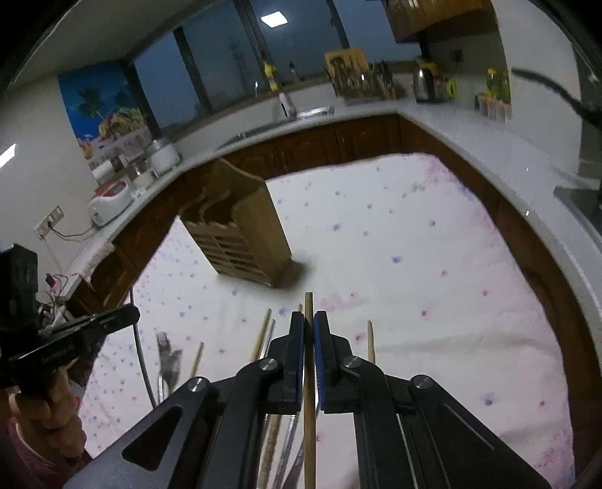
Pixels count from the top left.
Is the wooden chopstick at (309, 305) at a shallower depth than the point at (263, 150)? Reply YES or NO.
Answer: YES.
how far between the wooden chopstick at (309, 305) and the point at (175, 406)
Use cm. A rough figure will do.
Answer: 10 cm.
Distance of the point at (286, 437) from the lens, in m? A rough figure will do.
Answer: 0.18 m.
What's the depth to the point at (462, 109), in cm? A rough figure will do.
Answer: 75 cm.
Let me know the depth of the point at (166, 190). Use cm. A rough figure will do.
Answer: 126 cm.
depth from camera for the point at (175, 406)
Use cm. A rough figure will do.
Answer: 5 cm.
